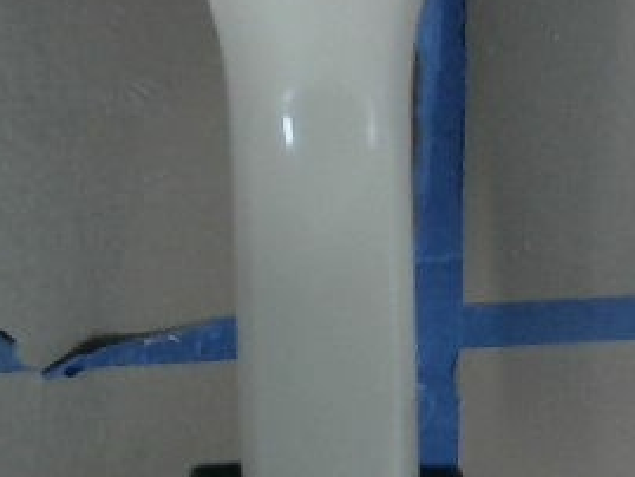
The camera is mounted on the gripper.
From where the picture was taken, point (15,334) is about 21.7 cm away.
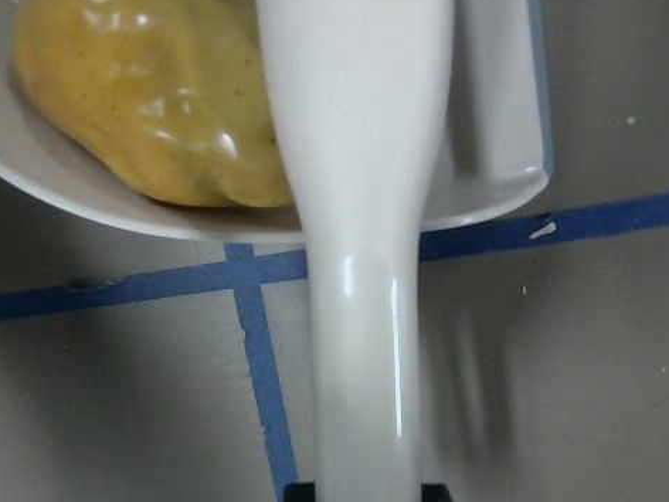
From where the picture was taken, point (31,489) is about 25.3 cm away.
